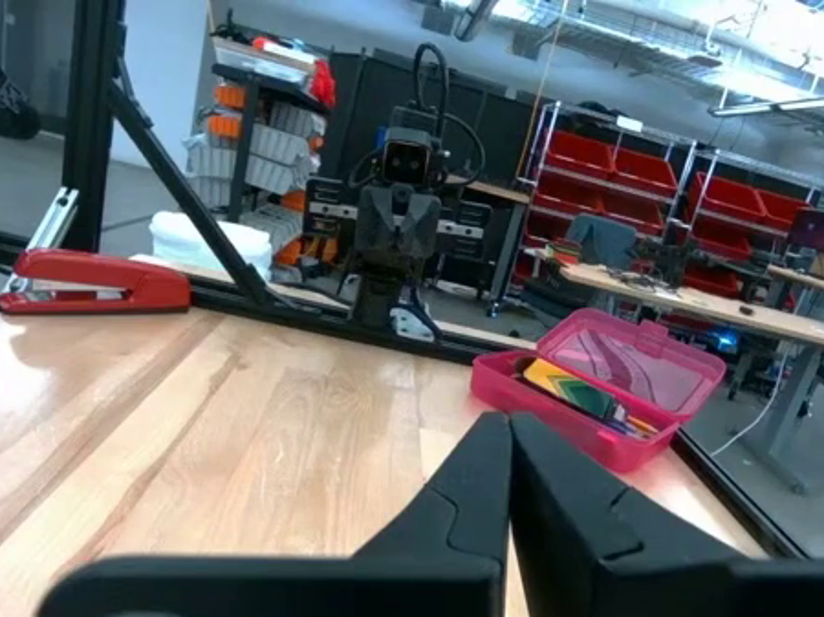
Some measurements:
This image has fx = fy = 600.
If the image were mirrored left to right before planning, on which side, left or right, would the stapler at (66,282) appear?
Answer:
right
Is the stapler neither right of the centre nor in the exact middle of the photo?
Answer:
yes
